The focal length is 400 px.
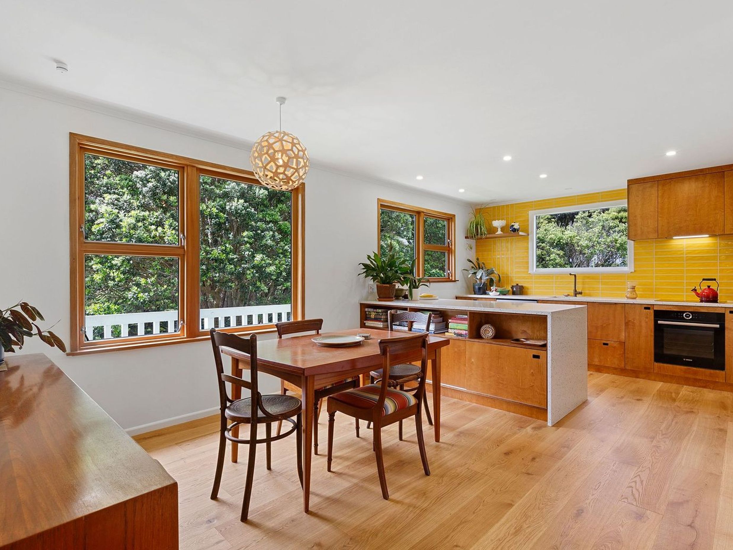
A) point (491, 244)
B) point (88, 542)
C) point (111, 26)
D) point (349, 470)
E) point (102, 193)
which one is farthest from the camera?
point (491, 244)

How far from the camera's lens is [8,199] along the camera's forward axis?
8.24ft

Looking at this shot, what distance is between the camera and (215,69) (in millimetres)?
2304

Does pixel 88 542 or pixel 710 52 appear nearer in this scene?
pixel 88 542

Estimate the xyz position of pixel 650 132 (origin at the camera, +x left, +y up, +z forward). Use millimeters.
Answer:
(-2314, 1162, 3211)

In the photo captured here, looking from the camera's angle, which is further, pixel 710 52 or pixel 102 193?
pixel 102 193

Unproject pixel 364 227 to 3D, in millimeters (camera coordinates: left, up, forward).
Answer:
(16, 567, 4755)

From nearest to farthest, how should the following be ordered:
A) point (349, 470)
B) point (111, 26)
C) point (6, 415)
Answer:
point (6, 415) < point (111, 26) < point (349, 470)

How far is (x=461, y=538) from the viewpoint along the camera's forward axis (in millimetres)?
1812

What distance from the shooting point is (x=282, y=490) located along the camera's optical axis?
2238 millimetres

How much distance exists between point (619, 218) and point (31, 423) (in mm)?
5994

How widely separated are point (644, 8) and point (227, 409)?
9.07 ft

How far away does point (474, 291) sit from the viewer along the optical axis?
249 inches

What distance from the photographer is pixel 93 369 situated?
2803 mm

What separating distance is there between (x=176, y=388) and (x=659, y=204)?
5.36m

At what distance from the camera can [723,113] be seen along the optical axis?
2.81 meters

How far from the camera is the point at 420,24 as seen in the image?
1878 millimetres

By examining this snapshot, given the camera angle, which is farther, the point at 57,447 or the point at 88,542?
the point at 57,447

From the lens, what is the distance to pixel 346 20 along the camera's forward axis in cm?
186

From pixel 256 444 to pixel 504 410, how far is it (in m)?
2.29

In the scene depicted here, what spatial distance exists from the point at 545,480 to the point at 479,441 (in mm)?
612

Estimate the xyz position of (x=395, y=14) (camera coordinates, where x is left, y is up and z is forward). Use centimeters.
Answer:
(-13, 118, 181)

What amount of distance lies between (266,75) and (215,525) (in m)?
2.42
